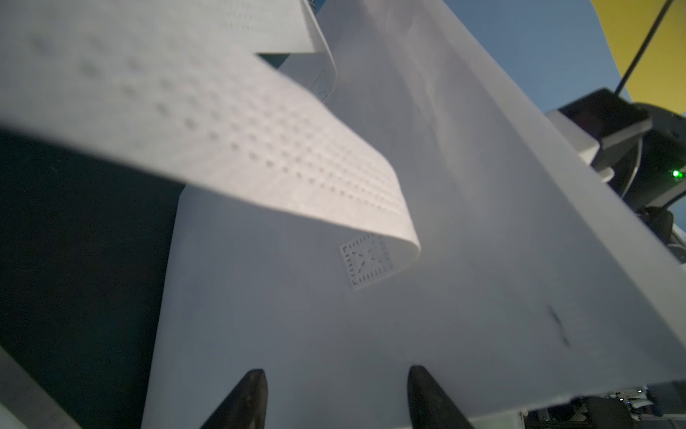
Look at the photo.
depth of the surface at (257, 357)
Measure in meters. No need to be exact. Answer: 0.14 meters.
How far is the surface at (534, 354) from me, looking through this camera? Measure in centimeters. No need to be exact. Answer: 8 centimeters.
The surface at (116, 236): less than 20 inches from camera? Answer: yes
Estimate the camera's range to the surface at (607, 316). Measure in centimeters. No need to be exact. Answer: I'd estimate 7 centimeters.
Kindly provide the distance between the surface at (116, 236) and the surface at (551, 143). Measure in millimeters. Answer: They're about 316 millimeters apart.
